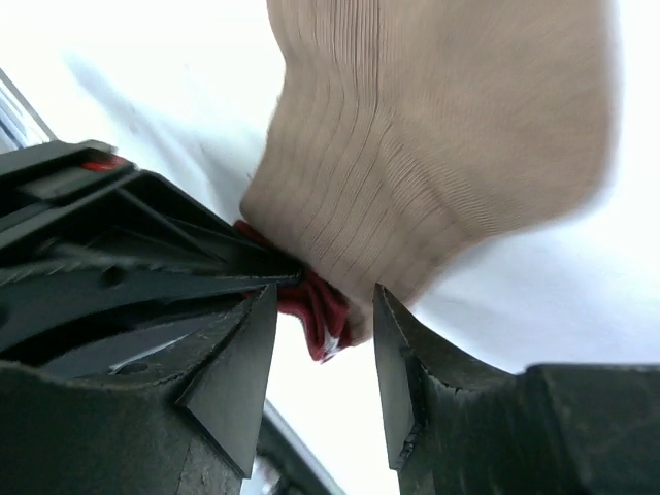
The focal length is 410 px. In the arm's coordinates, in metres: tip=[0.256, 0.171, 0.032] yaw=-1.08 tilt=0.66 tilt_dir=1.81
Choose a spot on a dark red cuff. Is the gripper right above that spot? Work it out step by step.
Dark red cuff: at (315, 301)
Spot straight below the gripper: (350, 269)
Error right in the image: about -0.011 m
Error up in the image: about -0.018 m
Image right, in the arm's axes = (cos(yaw), sin(yaw)) = (cos(-1.08), sin(-1.08)) = (0.471, -0.882)
Image up, in the arm's axes = (-sin(yaw), cos(yaw)) = (0.882, 0.471)
Move = error right * image right + error up * image up = -0.011 * (0.471, -0.882) + (-0.018) * (0.882, 0.471) = (-0.021, 0.001) m
Target = tip + move = (0.256, 0.171) + (-0.021, 0.001) = (0.235, 0.172) m
Length of the move = sqrt((-0.021)^2 + 0.001^2) = 0.021 m
Lined up (within 0.02 m)? 0.021 >= 0.02, so no
